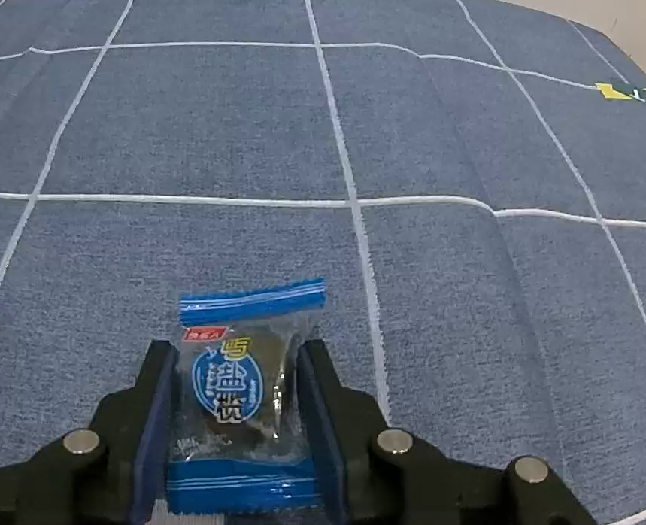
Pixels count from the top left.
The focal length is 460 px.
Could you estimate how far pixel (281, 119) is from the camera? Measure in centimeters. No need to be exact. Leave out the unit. 20
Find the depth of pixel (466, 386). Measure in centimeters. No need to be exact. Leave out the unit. 13
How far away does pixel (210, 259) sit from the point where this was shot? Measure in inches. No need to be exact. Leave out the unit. 6
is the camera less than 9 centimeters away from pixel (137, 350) No.
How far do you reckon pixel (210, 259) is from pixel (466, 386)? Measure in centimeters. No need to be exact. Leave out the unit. 9
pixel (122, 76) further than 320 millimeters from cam No.
